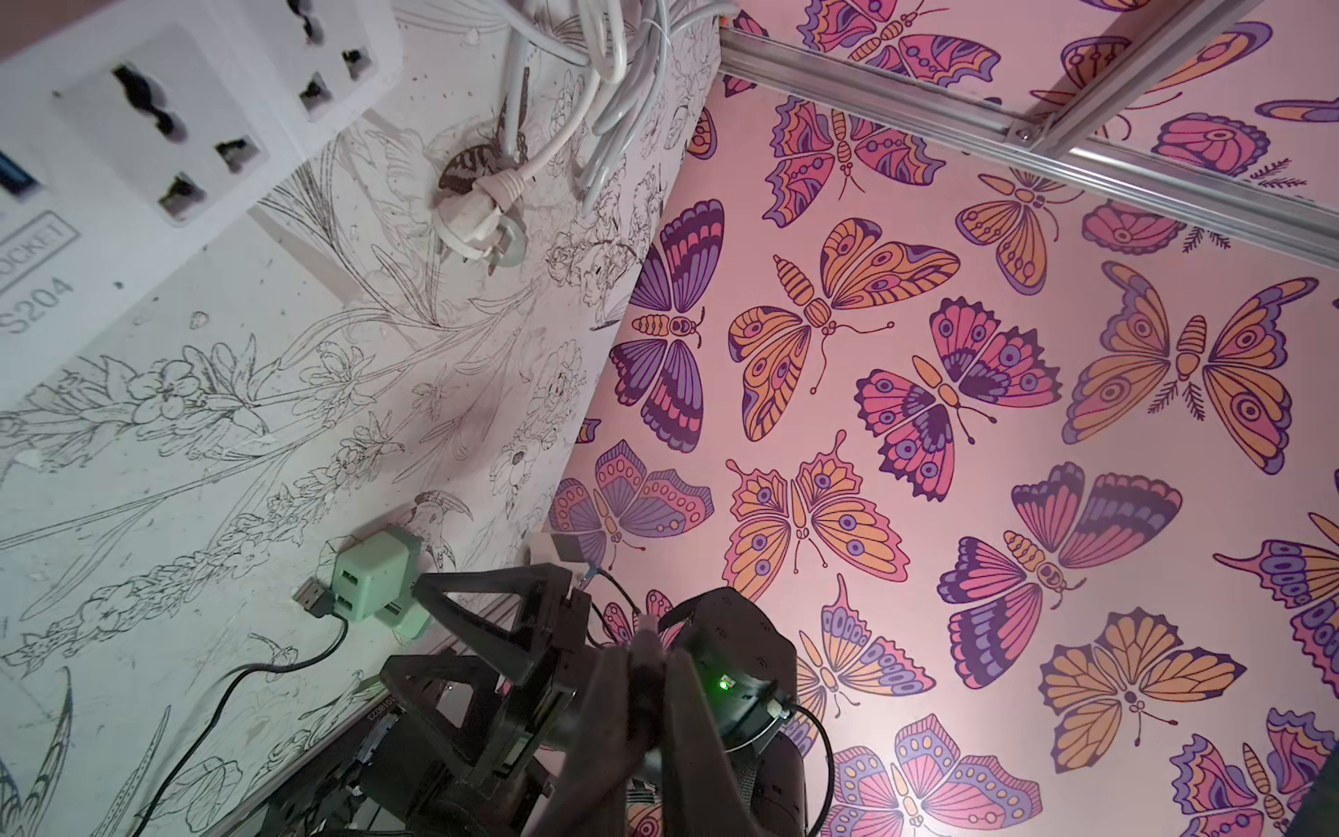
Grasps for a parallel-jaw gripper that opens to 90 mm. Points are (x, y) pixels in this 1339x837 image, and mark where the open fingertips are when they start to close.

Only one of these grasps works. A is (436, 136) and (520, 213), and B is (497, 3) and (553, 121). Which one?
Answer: A

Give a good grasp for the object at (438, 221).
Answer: [[465, 270], [498, 96]]

